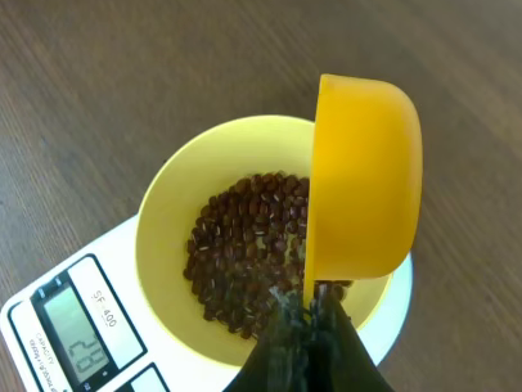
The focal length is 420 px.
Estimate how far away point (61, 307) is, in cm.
23.1
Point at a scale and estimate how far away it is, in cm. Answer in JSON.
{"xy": [112, 323], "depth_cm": 22.7}
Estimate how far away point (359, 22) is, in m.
0.363
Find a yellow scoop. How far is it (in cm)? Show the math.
Pixel: (364, 180)
Opposite edges: (310, 185), (420, 191)
Size in the image = sqrt((420 - 310)^2 + (191 - 185)^2) = 110 px
Real size ≈ 2.7 cm
Depth = focal length * real size / size in the image = 420 * 2.7 / 110 = 10.3 cm
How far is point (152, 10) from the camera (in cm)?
35.5
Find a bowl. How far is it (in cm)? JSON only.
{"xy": [165, 192], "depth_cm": 20.3}
